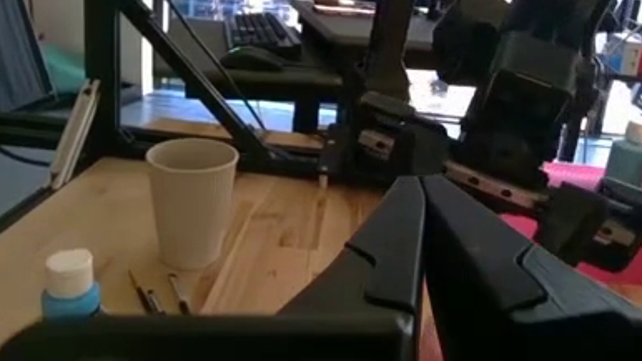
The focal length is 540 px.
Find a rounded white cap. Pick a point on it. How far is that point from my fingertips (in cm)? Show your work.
Where the fingertips would meet: pixel (430, 196), depth ≈ 10.9 cm
Rounded white cap: pixel (70, 263), depth ≈ 33.9 cm
Forward = object depth - fingertip depth = 33.9 - 10.9 = 23.0 cm
Right of the fingertips ≈ -20.4 cm
Down from the fingertips ≈ 8.2 cm
Straight-line distance = sqrt(forward^2 + right^2 + down^2) = sqrt(23.0^2 + (-20.4)^2 + 8.2^2) = 31.8 cm
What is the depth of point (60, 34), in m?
3.316
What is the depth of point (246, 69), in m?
1.012
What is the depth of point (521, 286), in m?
0.063
